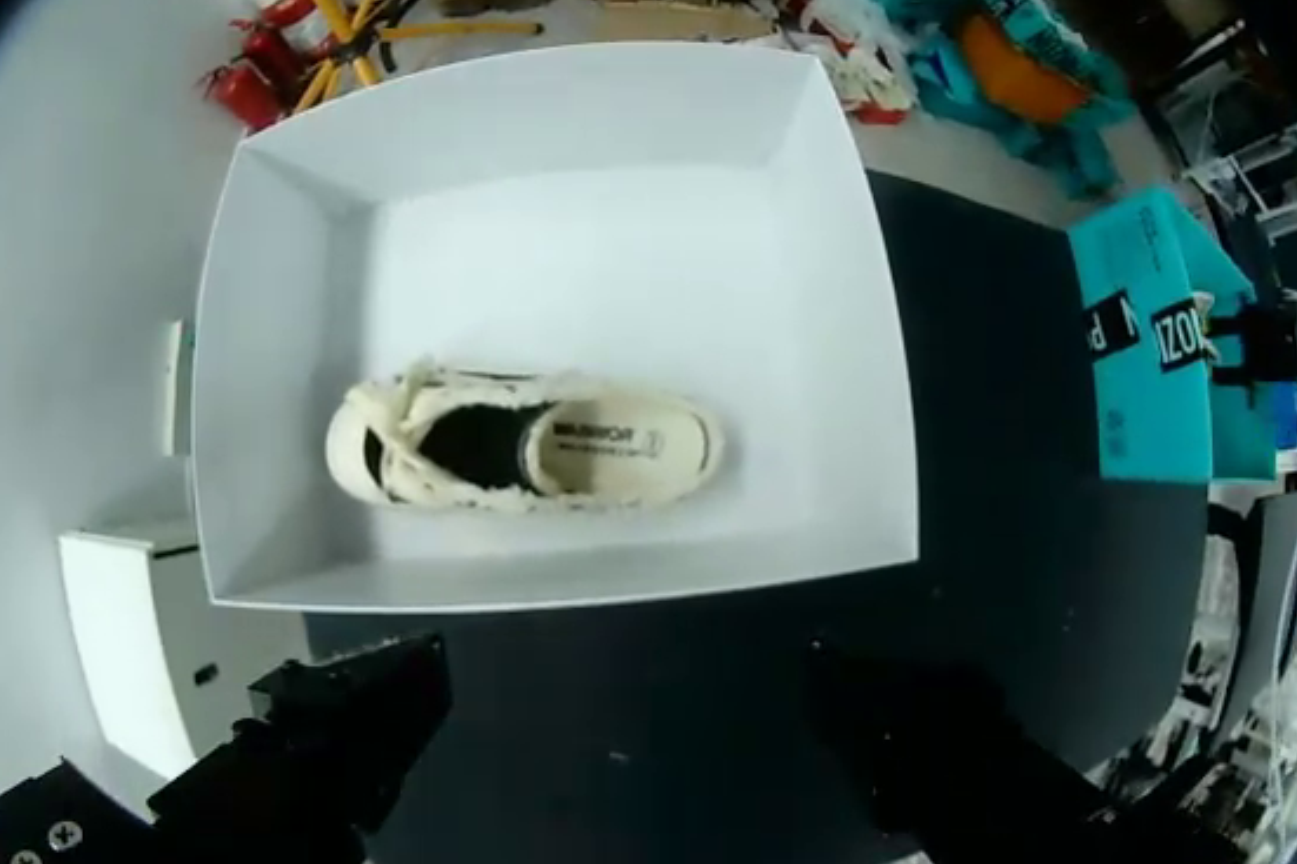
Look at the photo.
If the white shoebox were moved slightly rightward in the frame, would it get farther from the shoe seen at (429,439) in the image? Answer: yes
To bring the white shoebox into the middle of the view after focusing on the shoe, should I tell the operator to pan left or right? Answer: right
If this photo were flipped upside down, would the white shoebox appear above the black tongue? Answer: no
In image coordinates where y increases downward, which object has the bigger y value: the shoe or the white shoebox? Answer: the shoe
